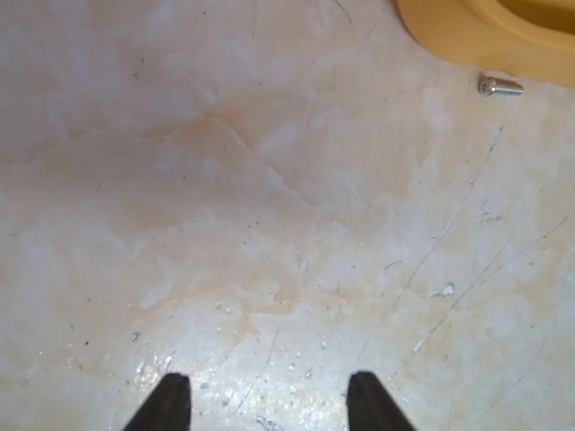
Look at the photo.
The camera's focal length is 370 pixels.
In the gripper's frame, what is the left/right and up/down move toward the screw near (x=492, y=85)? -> Right: 12.5cm / up: 4.2cm.
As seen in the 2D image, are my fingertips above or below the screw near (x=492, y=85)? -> Below.
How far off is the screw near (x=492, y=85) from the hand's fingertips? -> 19.4cm.
